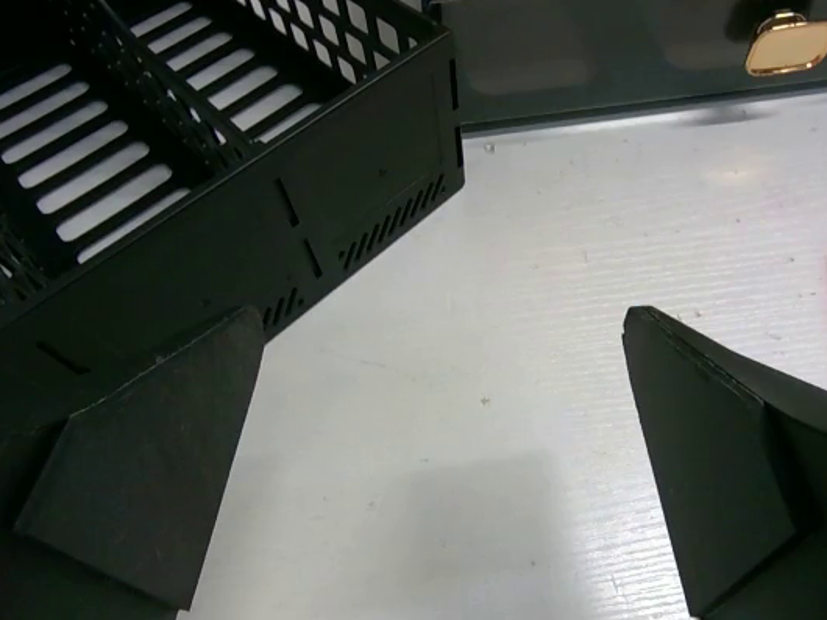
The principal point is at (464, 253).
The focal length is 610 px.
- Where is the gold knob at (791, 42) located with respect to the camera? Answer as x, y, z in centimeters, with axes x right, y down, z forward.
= [14.9, -9.6, 27.5]
